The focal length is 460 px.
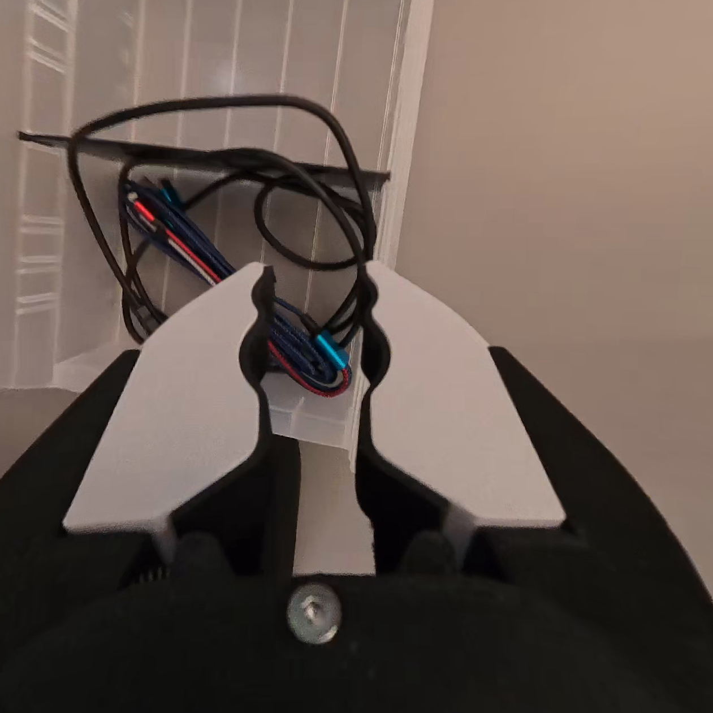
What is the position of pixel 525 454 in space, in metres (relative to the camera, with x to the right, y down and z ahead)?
(0.026, 0.015, 0.078)

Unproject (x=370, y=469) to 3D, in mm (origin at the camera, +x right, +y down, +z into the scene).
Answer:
(2, 17, 75)

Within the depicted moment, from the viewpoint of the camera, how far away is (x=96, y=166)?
27.8cm

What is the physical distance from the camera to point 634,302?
0.28 meters

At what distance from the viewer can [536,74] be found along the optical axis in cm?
25.7

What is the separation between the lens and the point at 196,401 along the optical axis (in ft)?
0.27

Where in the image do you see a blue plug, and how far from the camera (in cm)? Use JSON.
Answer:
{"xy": [331, 355], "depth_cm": 27.6}

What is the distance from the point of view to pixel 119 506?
2.60 inches

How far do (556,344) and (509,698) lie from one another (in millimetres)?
270

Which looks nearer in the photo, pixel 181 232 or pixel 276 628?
pixel 276 628

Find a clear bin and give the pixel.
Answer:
[418,47]

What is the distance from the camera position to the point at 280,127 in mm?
277

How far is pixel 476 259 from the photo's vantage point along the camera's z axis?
286mm

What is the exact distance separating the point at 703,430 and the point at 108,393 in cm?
33.2

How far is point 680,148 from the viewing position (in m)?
0.26

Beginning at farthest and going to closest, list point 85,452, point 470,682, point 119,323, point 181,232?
point 119,323, point 181,232, point 85,452, point 470,682

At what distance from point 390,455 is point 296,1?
303 millimetres

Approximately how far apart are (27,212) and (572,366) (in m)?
0.33

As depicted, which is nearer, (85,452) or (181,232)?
(85,452)
